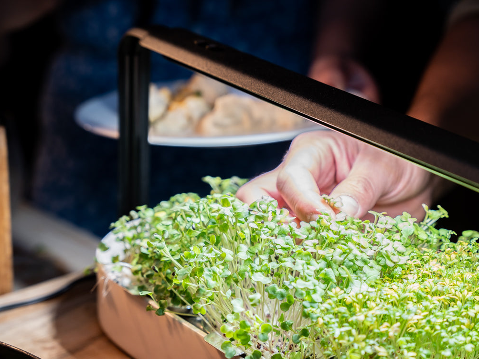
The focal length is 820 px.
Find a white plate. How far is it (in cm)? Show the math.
Position in the image: (109, 127)
Endpoints: (74, 115), (320, 129)
Apparent size = √((320 - 74)² + (129 - 115)²) = 246 px
Physical size ≈ 27.7 cm
Distance from the camera = focal length · physical size / apparent size = 820 · 27.7 / 246 = 92.3 cm
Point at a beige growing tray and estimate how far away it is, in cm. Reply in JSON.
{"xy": [163, 339], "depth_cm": 58.5}
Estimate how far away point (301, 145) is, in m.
0.559
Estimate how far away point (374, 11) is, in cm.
116.3
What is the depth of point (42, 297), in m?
0.695
